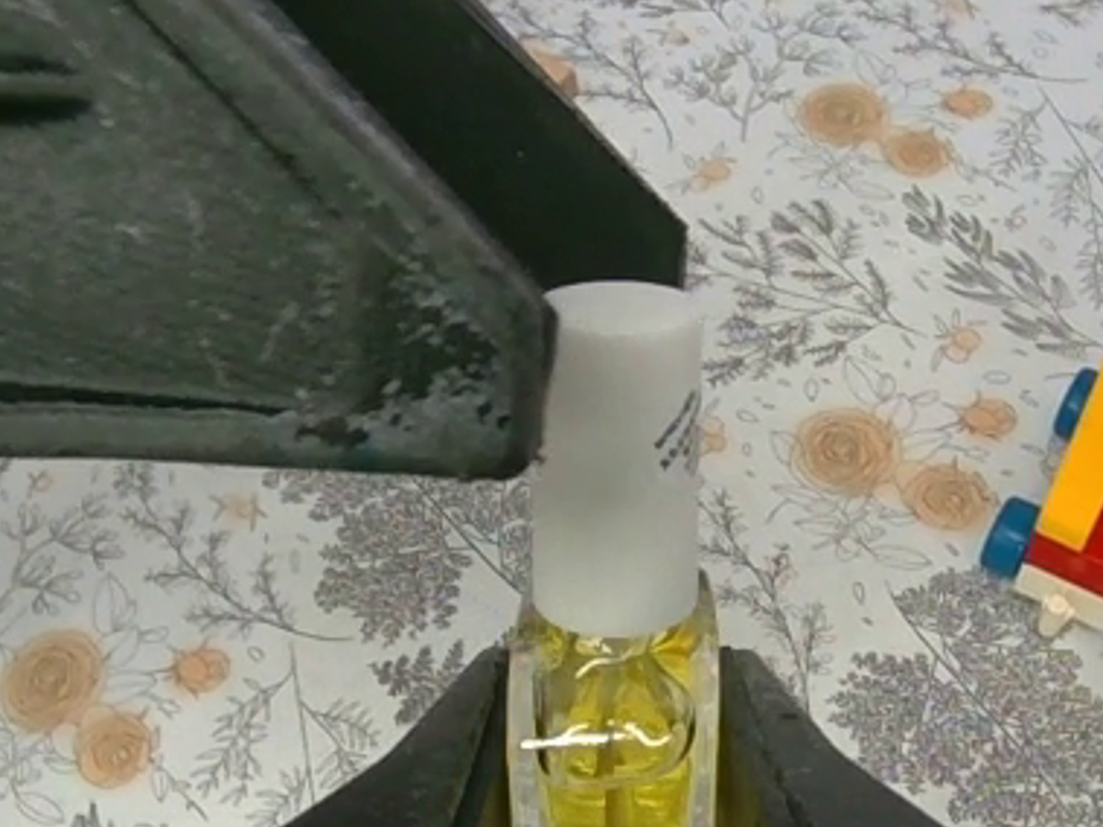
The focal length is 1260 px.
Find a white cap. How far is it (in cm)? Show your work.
Pixel: (615, 473)
Edge pixels: (612, 636), (620, 284)
Span in the image = sqrt((620 - 612)**2 + (636 - 284)**2) = 352 px
True span ~ 3.2 cm
Distance = focal length * true span / span in the image = 1260 * 3.2 / 352 = 11.5 cm
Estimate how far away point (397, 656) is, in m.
0.45
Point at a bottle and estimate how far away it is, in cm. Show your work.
Pixel: (615, 653)
Edge pixels: (519, 627), (714, 627)
Span in the image = 714 - 519 = 195 px
True span ~ 1.9 cm
Distance = focal length * true span / span in the image = 1260 * 1.9 / 195 = 12.3 cm
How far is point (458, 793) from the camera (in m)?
0.10
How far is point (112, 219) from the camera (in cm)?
8.0
